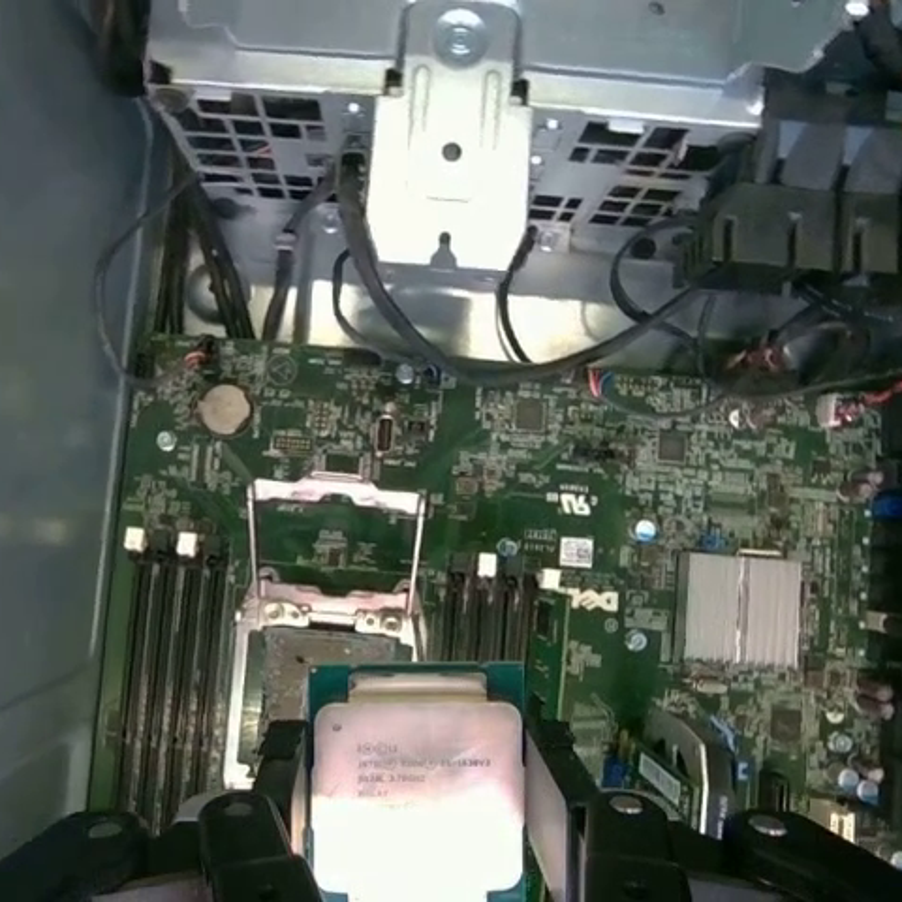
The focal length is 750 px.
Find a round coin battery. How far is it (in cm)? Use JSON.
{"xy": [222, 404], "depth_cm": 29.9}
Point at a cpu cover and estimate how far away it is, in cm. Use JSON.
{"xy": [333, 493], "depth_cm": 30.0}
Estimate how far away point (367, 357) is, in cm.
30.5
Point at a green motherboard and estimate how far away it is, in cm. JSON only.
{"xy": [622, 470], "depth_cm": 30.0}
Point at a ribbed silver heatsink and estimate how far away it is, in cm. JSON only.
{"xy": [741, 611], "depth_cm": 28.5}
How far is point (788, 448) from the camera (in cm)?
29.9
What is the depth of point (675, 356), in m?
0.313
